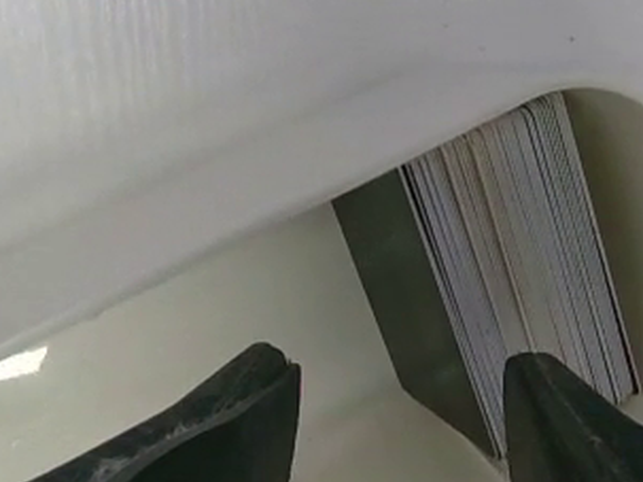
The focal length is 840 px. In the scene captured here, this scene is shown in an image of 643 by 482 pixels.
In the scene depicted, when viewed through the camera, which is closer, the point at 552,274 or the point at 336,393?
the point at 552,274

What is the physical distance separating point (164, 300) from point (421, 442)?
0.270ft

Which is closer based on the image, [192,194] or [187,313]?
[192,194]

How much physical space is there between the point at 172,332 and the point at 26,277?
52 millimetres

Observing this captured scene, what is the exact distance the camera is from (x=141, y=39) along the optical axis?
0.722ft

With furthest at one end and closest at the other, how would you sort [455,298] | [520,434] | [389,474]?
[389,474]
[455,298]
[520,434]

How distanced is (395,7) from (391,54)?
0.042 feet

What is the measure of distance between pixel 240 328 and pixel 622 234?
0.361 feet

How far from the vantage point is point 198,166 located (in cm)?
23.0

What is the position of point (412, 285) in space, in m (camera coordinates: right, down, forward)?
(0.024, 0.011, 0.213)

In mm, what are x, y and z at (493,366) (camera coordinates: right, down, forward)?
(43, 31, 206)

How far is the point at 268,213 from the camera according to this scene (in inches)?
6.36

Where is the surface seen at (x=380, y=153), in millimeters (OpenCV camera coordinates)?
(12, -17, 168)

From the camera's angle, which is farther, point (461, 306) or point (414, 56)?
point (414, 56)

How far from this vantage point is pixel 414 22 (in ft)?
0.775

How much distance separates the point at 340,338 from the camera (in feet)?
0.828

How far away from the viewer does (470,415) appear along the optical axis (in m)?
0.215

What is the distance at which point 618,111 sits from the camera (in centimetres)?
18.0

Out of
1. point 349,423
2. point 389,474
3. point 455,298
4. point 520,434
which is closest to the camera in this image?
point 520,434

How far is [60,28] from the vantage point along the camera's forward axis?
21.5 centimetres

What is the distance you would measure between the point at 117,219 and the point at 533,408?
12.7 centimetres

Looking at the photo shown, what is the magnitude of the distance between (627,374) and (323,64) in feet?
0.385

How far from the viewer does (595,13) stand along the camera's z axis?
0.817 feet
